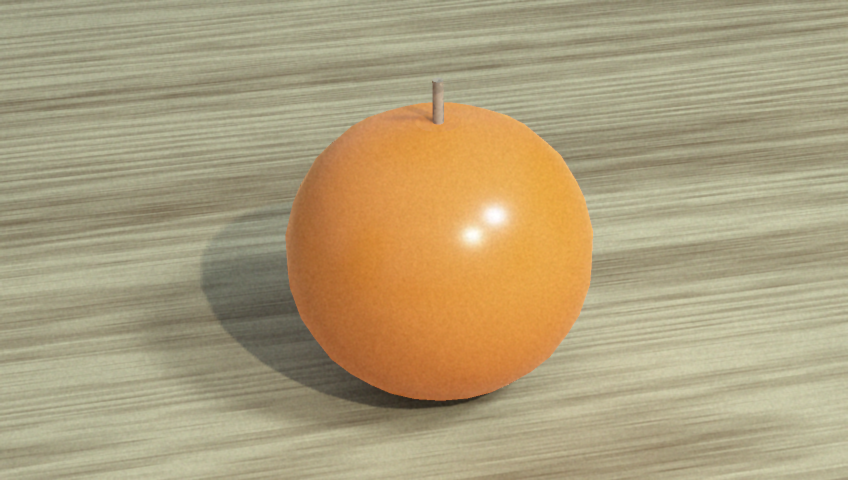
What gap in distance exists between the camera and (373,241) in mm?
366

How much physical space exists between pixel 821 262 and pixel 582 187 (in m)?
0.07

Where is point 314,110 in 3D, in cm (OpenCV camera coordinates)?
(-3.4, -4.1, 54.2)

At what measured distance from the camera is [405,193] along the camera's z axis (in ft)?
1.20

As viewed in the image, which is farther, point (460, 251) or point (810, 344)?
point (810, 344)

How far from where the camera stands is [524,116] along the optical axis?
0.54 m

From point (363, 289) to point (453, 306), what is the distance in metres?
0.02

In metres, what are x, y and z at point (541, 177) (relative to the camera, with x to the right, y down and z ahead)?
(0.026, -0.014, 0.377)

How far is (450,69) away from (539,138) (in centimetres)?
18.2

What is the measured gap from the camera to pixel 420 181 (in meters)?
0.37

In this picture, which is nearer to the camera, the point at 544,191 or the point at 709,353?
the point at 544,191

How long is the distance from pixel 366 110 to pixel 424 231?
0.601 feet

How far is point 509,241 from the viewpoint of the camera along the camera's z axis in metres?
0.37

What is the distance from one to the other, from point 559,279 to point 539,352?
0.060ft

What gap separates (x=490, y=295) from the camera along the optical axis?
1.202 feet

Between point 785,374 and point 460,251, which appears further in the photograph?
point 785,374

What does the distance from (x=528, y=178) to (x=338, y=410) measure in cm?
7.2

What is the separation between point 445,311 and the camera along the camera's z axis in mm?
366

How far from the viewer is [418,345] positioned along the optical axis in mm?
370

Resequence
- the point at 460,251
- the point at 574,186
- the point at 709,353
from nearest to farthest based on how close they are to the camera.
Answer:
1. the point at 460,251
2. the point at 574,186
3. the point at 709,353

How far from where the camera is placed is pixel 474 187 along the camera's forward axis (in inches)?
14.47

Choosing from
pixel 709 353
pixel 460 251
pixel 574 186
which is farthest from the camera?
pixel 709 353

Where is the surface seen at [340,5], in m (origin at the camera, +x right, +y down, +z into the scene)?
(-0.030, -0.084, 0.620)
